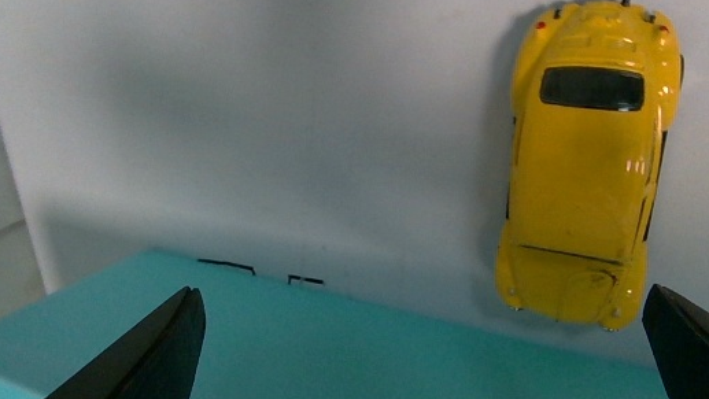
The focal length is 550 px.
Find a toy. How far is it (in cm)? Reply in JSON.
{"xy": [599, 69], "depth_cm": 14.3}
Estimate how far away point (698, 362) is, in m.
0.09
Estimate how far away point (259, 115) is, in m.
0.24
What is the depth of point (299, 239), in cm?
25.1
